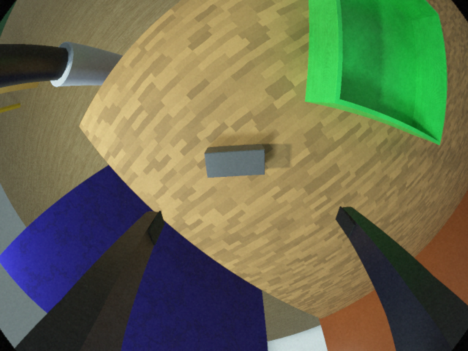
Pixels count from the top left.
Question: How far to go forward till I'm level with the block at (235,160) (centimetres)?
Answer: Approx. 13.9 cm.

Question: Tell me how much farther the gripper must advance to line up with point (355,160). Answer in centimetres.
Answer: 16.9 cm.

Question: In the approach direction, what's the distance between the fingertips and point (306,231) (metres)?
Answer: 0.166 m or so.

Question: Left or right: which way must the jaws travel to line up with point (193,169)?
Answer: Left.

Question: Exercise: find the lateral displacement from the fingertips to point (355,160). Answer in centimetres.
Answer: About 20.1 cm right, I think.

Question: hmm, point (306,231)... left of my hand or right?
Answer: Pretty sure it's right.

